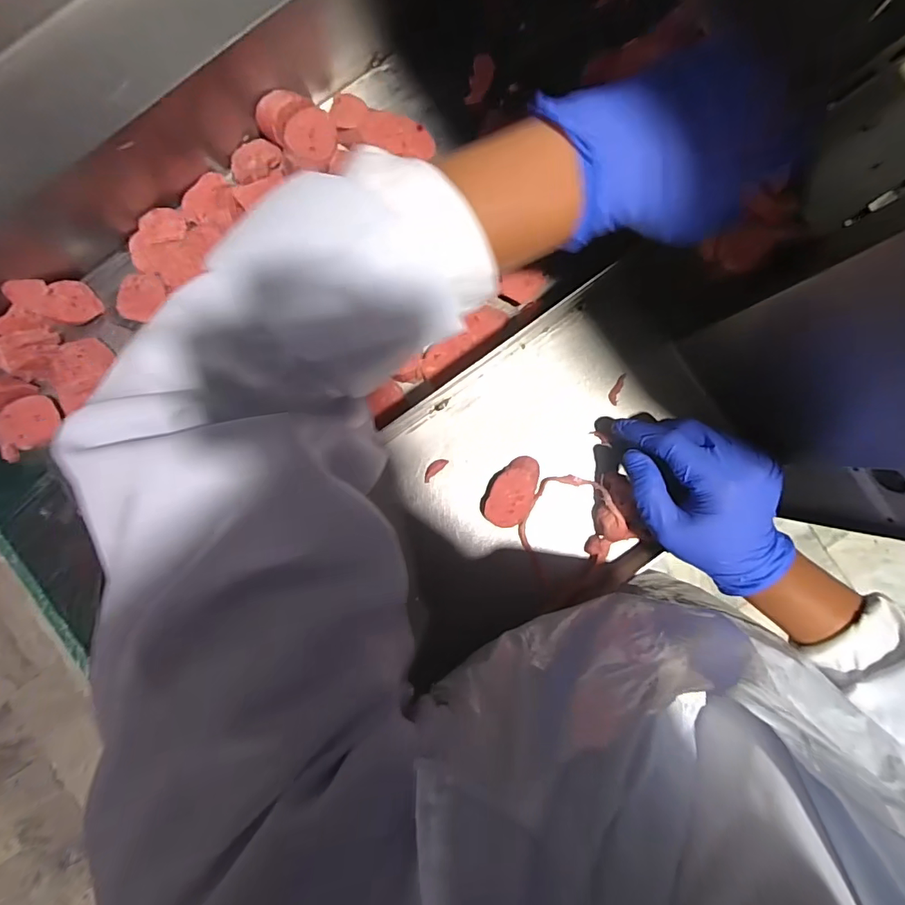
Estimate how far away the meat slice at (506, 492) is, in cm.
36.7
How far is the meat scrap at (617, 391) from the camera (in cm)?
37.9
